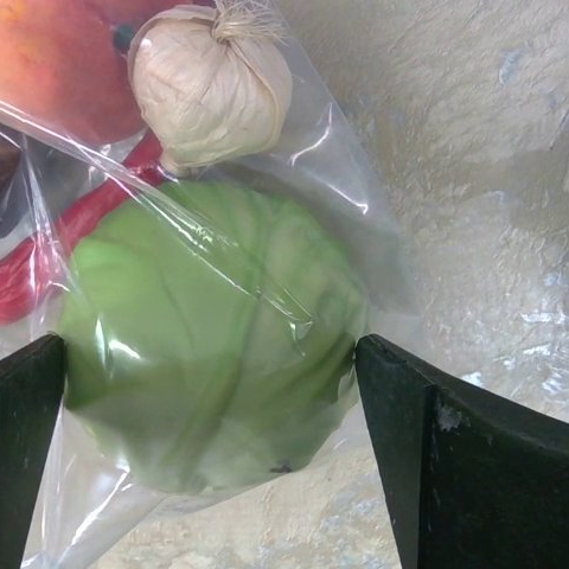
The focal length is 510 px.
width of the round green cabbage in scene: 83 mm
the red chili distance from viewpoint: 211 mm
